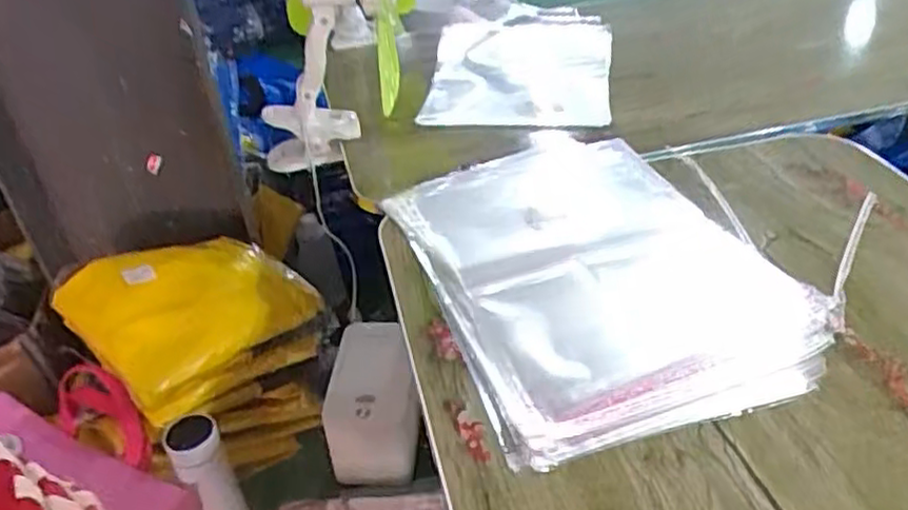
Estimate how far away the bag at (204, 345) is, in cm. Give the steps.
Edges: (102, 366), (284, 264)
Real size ≈ 27.8 cm
Size in pixels = √((284 − 102)² + (366 − 264)²) = 209 px
Focal length ≈ 730 px
Distance = focal length × real size ÷ size in pixels = 730 × 27.8 ÷ 209 = 97.1 cm
